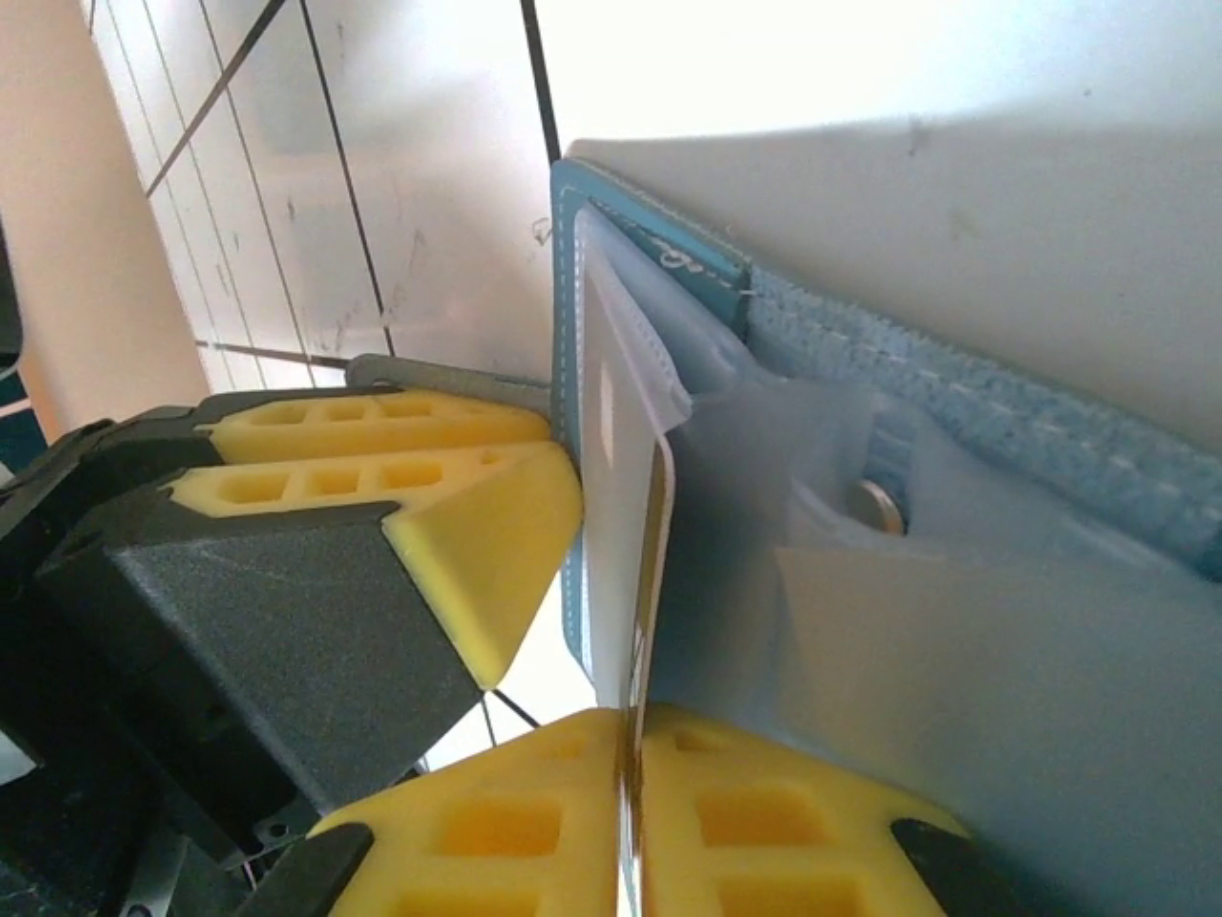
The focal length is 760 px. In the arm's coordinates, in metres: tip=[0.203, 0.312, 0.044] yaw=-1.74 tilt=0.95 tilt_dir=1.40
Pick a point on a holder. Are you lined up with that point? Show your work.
Holder: at (993, 440)
Spot straight below the gripper: (712, 696)
Error right in the picture: about 0.024 m
Error up in the picture: about 0.044 m
Picture right, in the arm's axes = (cos(yaw), sin(yaw)) = (cos(-1.74), sin(-1.74)) = (-0.168, -0.986)
Picture up, in the arm's axes = (-sin(yaw), cos(yaw)) = (0.986, -0.168)
Move = error right * picture right + error up * picture up = 0.024 * (-0.168, -0.986) + 0.044 * (0.986, -0.168) = (0.039, -0.031) m
Target = tip + move = (0.203, 0.312) + (0.039, -0.031) = (0.242, 0.281) m
Distance to move = sqrt(0.039^2 + (-0.031)^2) = 0.050 m
Lined up (within 0.02 m)? 0.050 >= 0.02, so no
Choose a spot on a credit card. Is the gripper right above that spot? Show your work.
Credit card: at (652, 537)
Spot straight below the gripper: (712, 696)
Error right in the picture: about -0.005 m
Error up in the picture: about 0.025 m
Picture right, in the arm's axes = (cos(yaw), sin(yaw)) = (cos(-1.74), sin(-1.74)) = (-0.168, -0.986)
Picture up, in the arm's axes = (-sin(yaw), cos(yaw)) = (0.986, -0.168)
Move = error right * picture right + error up * picture up = -0.005 * (-0.168, -0.986) + 0.025 * (0.986, -0.168) = (0.025, 0.001) m
Target = tip + move = (0.203, 0.312) + (0.025, 0.001) = (0.228, 0.313) m
Distance to move = sqrt(0.025^2 + 0.001^2) = 0.025 m
Lined up (within 0.02 m)? 0.025 >= 0.02, so no
